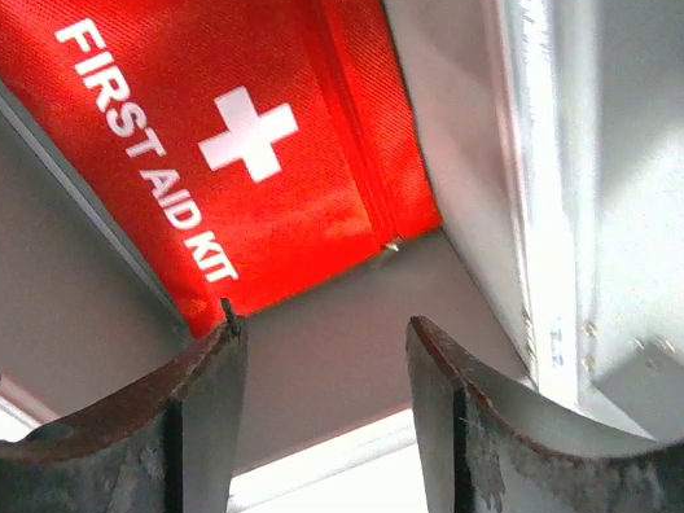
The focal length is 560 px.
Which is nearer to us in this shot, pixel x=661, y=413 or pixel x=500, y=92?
pixel x=500, y=92
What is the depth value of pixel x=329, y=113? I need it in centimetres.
approx. 21.3 cm
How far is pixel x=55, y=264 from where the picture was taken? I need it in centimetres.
approx. 19.8 cm
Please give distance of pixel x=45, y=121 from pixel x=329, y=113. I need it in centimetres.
approx. 10.1 cm
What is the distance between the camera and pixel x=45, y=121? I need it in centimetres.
approx. 19.0 cm
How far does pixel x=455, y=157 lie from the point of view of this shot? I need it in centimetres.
approx. 19.6 cm
